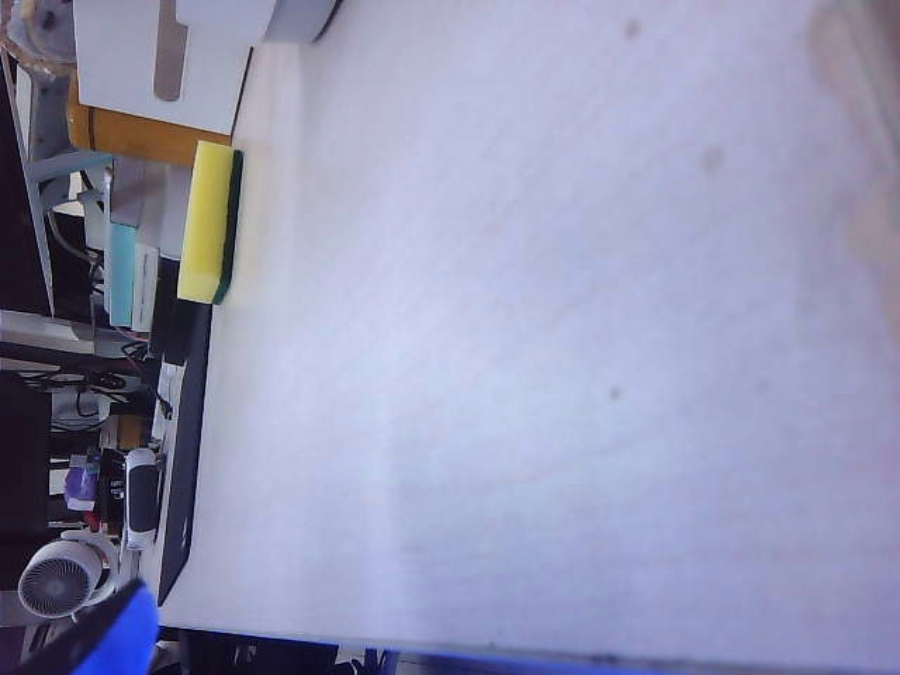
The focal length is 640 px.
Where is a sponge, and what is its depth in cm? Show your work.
Pixel: (211, 228)
Opposite edges: (201, 301), (222, 145)
Size in the image = √((222 - 201)² + (301 - 145)²) = 157 px
Physical size ≈ 11.5 cm
Distance = focal length · physical size / size in the image = 640 · 11.5 / 157 = 46.9 cm
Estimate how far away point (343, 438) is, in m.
0.15
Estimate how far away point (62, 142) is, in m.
0.68
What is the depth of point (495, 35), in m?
0.10
